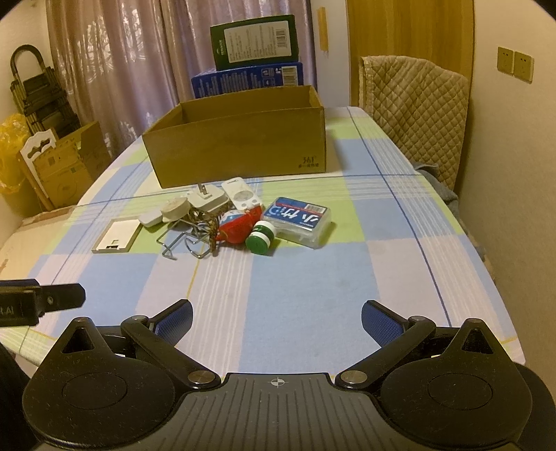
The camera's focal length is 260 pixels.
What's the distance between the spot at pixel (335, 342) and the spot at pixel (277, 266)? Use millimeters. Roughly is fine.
121 millimetres.
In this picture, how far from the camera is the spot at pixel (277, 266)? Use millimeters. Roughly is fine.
321 millimetres.
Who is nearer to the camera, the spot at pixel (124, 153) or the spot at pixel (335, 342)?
The spot at pixel (335, 342).
